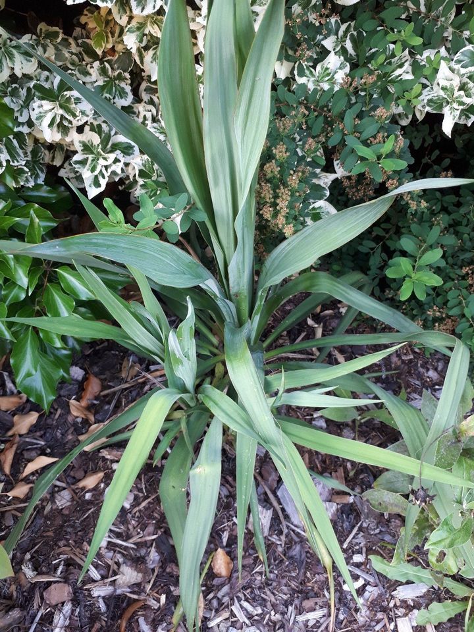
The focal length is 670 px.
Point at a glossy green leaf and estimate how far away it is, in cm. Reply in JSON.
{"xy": [122, 124], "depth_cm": 95.6}
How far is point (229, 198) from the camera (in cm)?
93.3
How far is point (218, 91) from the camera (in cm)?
86.6
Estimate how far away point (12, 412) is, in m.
1.241
